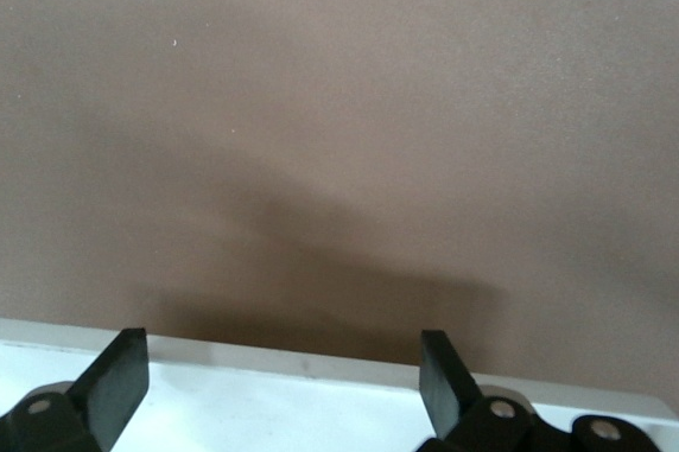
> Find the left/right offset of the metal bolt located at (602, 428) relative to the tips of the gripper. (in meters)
0.071 metres right
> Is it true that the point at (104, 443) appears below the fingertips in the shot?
yes
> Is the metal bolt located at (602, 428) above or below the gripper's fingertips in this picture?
below
